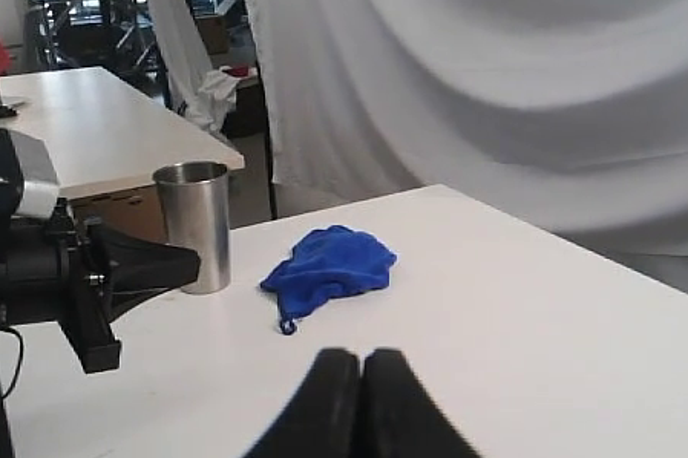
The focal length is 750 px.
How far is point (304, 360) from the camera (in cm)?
76.3
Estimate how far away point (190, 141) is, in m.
1.559
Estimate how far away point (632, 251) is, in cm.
156.5
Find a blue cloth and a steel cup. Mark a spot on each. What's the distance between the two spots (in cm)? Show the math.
Blue cloth: at (330, 268), depth: about 88.4 cm
Steel cup: at (195, 224), depth: about 84.8 cm
Offset in the image plane: about 15.9 cm
Depth offset = 88.4 - 84.8 = 3.6 cm
Total distance = sqrt(offset in the image plane^2 + depth offset^2) = sqrt(15.9^2 + 3.6^2) = 16.3 cm
